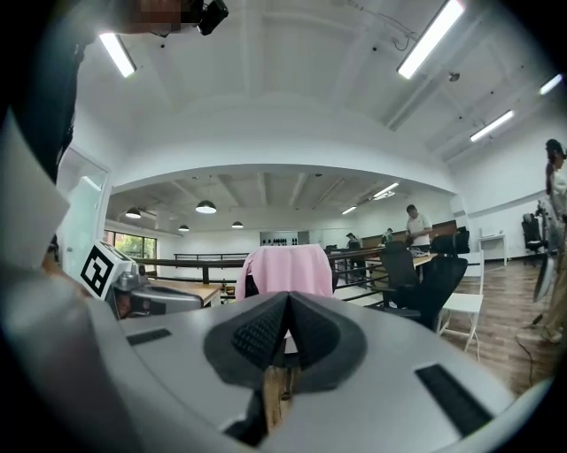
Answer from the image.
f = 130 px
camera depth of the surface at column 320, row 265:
55 cm
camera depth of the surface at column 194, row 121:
162 cm
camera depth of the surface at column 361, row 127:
200 cm
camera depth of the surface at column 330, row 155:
176 cm
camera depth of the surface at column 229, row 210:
625 cm
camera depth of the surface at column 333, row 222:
670 cm
